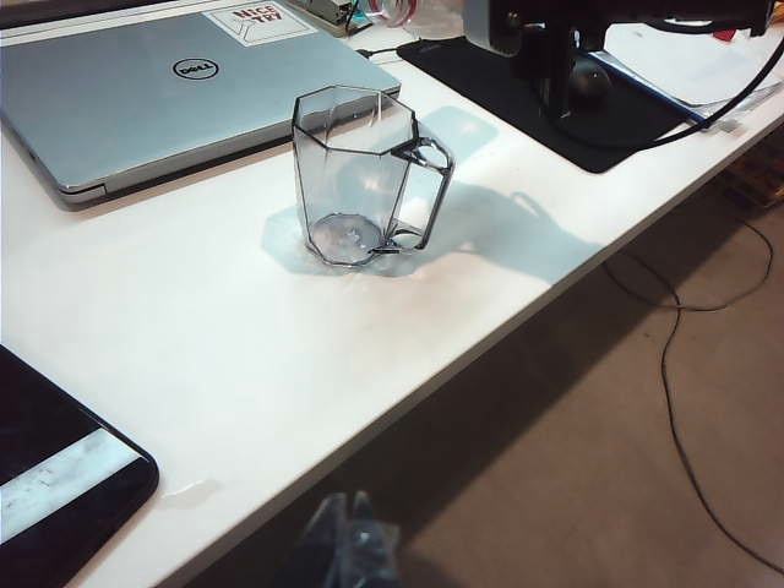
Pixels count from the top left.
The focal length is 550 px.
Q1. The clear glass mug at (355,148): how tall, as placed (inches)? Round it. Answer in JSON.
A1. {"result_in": 4}

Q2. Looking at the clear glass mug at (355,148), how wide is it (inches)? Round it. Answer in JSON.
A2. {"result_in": 4}

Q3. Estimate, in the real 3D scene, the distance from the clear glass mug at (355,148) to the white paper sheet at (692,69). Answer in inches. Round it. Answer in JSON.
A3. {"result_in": 22}

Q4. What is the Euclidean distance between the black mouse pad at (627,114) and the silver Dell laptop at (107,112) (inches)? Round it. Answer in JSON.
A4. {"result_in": 20}

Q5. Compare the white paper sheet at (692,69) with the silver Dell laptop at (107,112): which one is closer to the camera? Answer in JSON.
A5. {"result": "silver Dell laptop"}

